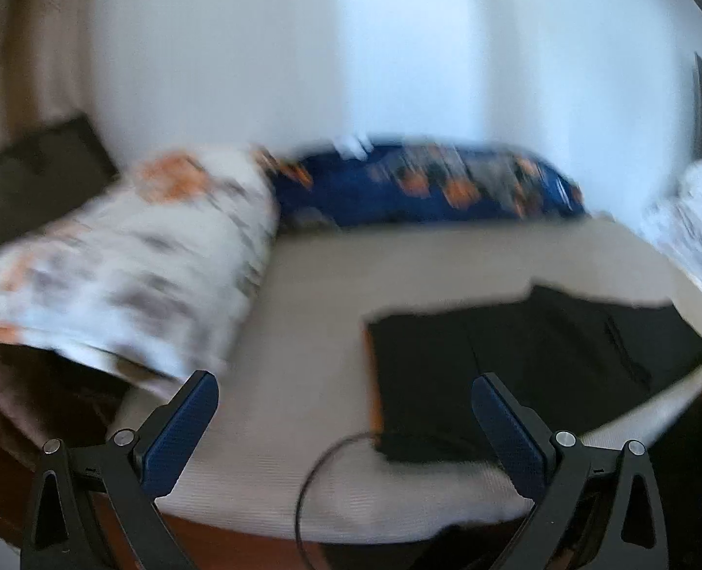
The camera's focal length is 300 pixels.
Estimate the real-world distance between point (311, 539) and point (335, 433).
~10.6 centimetres.
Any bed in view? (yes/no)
Yes.
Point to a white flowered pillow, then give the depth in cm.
(138, 258), 21.3 centimetres
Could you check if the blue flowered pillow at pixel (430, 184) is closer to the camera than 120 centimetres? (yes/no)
Yes.
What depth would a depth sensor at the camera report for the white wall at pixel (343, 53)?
~55.1 centimetres.
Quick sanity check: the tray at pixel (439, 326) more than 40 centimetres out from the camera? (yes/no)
No tray in this image.
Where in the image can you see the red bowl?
Not in this picture.
